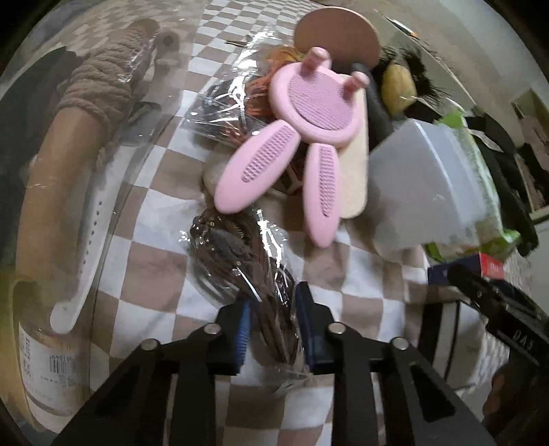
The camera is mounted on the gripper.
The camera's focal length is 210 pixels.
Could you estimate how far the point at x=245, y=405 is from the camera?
9.7cm from the camera.
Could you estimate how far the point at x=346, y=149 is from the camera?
13.9cm from the camera.
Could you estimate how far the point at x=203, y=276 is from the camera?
11.9cm from the camera.
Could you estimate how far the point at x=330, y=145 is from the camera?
12.8cm from the camera.
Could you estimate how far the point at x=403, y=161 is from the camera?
12.7cm from the camera.
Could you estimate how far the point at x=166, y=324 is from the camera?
10.7cm from the camera.
